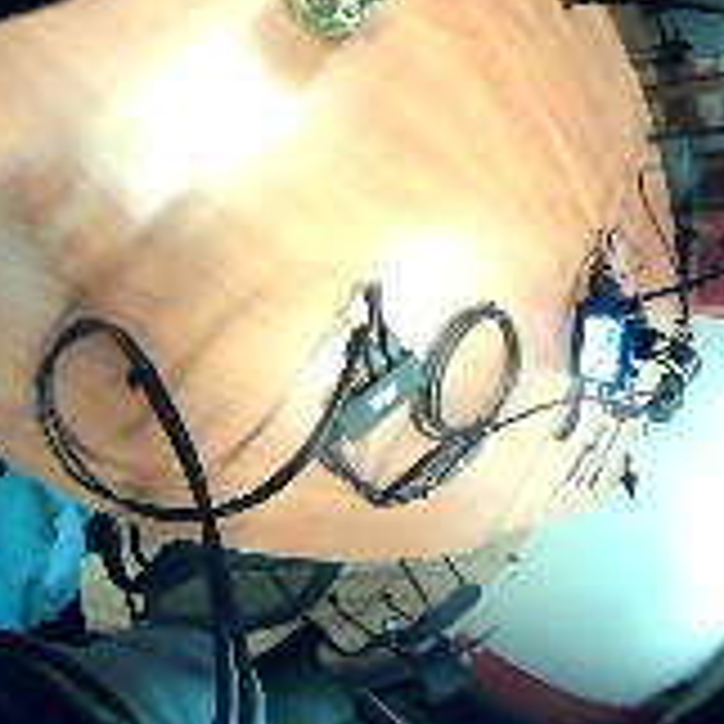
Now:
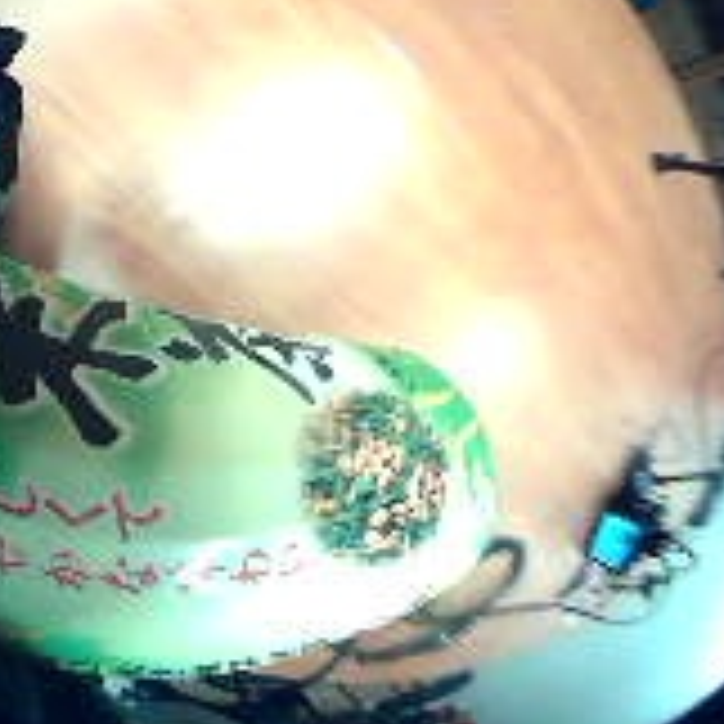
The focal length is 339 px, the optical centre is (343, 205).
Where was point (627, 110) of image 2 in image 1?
out of view
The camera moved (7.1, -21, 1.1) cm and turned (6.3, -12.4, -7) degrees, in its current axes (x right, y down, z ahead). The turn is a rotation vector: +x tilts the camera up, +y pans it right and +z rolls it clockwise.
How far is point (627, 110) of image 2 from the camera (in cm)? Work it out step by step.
Same point in image 1: out of view, so can't triangulate
Depth ≈ 39.4 cm
